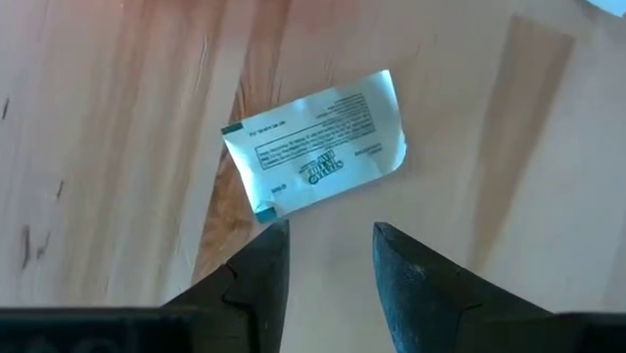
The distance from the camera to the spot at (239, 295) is 6.3 cm.
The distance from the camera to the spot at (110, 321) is 3.4 cm.
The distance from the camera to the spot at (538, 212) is 14.7 cm.
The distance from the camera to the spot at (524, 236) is 14.6 cm.
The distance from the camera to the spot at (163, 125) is 11.1 cm.
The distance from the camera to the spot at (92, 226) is 10.8 cm.
